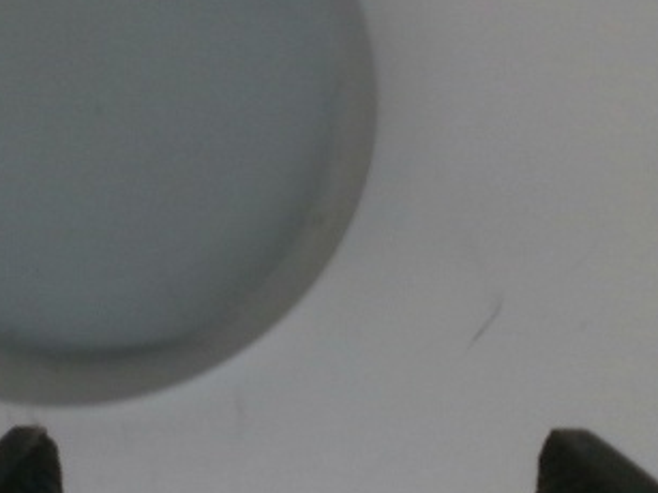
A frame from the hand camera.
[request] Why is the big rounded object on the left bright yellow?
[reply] It isn't; it's bluish grey.
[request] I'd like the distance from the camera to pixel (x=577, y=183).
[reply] 313 millimetres
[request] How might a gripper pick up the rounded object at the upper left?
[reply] Put one finger inside and one outside its rim, then close gently and lift it level.
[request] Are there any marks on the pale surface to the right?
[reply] Yes, there is a short, dark diagonal scuff on it.
